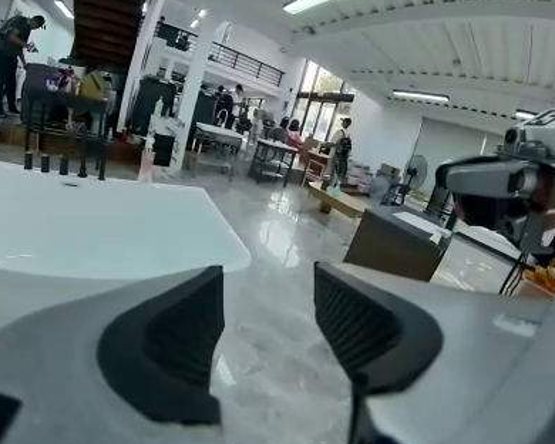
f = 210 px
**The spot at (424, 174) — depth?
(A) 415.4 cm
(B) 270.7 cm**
A

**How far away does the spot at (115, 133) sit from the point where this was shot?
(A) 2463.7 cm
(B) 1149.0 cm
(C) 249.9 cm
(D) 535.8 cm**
C

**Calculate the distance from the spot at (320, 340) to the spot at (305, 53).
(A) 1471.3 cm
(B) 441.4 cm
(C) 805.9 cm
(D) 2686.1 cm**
B

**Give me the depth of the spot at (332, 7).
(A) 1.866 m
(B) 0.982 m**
A

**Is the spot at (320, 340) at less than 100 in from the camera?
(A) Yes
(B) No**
A

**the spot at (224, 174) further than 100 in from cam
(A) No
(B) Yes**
B

